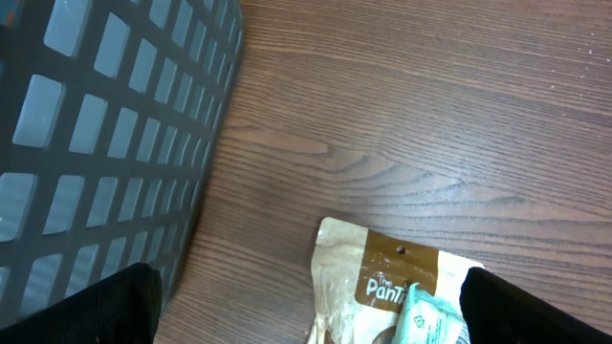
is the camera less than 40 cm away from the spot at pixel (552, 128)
yes

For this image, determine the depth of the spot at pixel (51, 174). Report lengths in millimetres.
about 120 mm

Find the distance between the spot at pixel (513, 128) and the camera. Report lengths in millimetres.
about 287 mm

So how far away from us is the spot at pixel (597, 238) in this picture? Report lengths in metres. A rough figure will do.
about 0.27 m

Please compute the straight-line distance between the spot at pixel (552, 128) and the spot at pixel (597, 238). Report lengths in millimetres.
about 104 mm

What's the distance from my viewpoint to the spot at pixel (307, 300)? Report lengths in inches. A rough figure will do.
about 12 in

